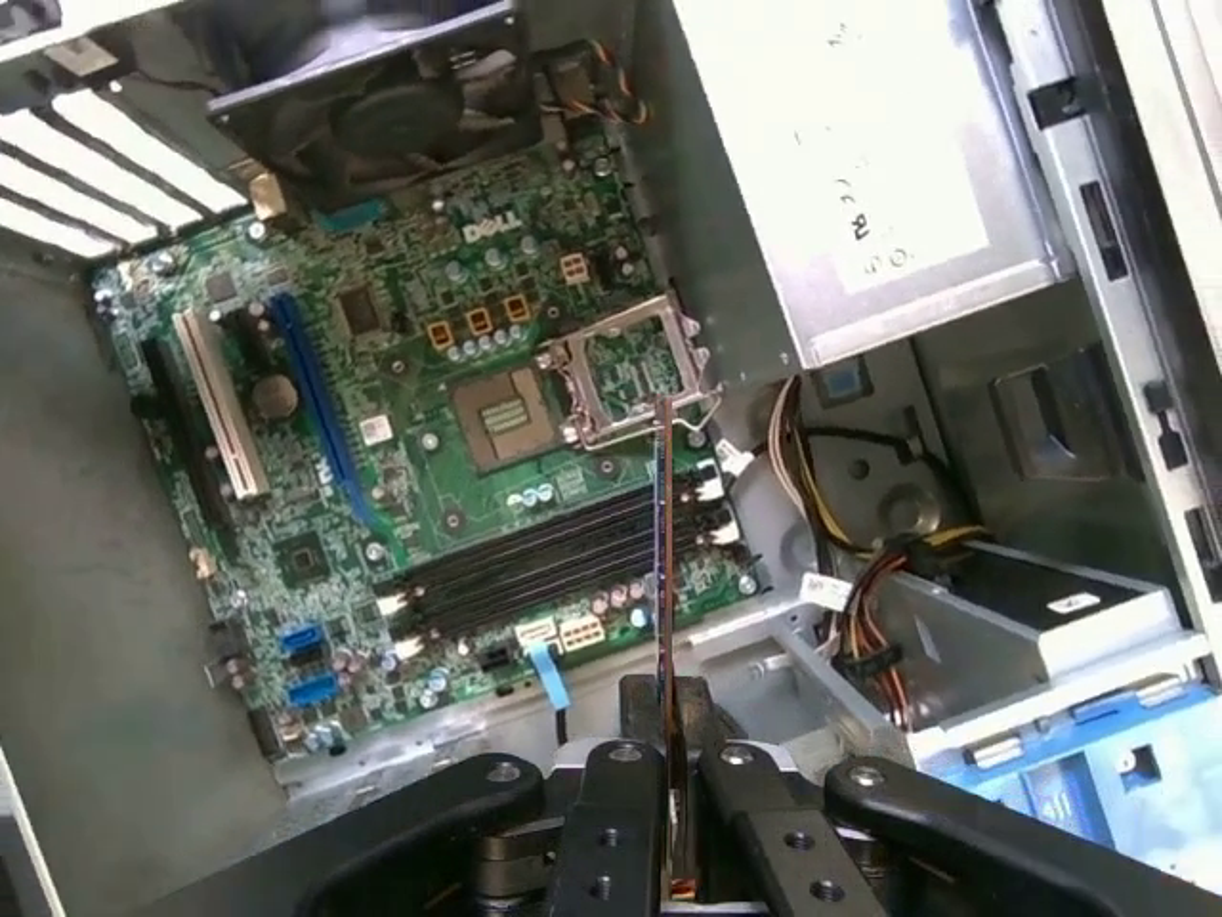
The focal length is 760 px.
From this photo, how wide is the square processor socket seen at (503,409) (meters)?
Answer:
Measured across, the square processor socket seen at (503,409) comes to 0.041 meters.
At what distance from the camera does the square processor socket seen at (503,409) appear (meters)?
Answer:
Along the camera's viewing axis, the square processor socket seen at (503,409) is 0.345 meters out.
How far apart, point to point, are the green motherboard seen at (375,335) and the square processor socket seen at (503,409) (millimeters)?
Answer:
The distance separating the green motherboard seen at (375,335) and the square processor socket seen at (503,409) is roughly 68 millimeters.
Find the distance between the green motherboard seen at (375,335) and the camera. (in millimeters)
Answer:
The estimated depth of the green motherboard seen at (375,335) from the camera is 344 millimeters.
